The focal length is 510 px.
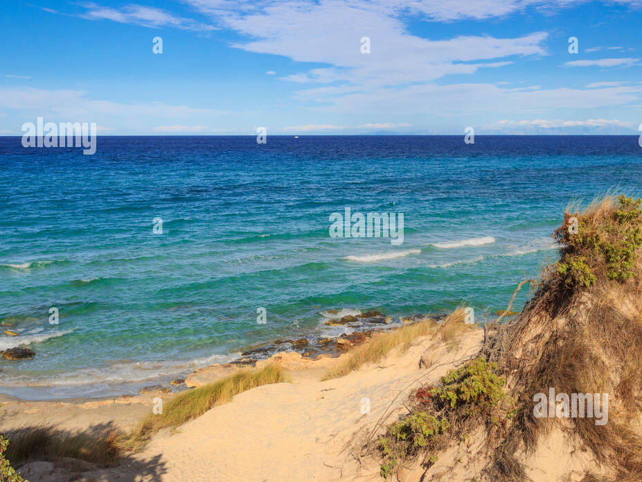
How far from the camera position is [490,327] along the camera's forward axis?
927 cm

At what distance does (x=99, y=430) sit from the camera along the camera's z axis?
468 inches

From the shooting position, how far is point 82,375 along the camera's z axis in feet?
52.1

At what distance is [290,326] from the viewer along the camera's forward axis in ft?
62.7

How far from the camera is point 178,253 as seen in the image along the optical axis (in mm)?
28612

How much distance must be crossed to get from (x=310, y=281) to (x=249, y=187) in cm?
3376

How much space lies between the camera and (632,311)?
7.21m

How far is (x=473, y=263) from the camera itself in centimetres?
2462

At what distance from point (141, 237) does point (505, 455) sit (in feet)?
95.6

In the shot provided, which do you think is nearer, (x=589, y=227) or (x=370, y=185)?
(x=589, y=227)

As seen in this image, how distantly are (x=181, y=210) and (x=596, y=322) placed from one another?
37.7 metres

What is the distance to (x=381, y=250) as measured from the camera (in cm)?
2849

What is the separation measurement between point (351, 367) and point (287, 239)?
18.2 metres

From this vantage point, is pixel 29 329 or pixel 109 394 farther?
pixel 29 329

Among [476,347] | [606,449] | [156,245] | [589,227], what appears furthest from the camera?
[156,245]

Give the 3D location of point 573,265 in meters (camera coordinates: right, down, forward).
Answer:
(3.86, 0.38, 7.41)

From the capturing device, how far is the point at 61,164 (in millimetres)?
81680

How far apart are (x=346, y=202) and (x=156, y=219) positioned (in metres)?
15.8

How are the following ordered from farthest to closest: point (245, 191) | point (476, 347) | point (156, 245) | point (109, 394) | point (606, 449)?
point (245, 191), point (156, 245), point (109, 394), point (476, 347), point (606, 449)

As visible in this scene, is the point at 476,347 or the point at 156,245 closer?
the point at 476,347

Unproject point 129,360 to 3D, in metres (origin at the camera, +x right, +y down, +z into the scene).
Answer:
(-6.15, 3.86, 16.85)

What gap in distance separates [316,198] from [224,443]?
37.3 m

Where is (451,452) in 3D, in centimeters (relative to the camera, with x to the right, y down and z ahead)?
(196, 317, 736)
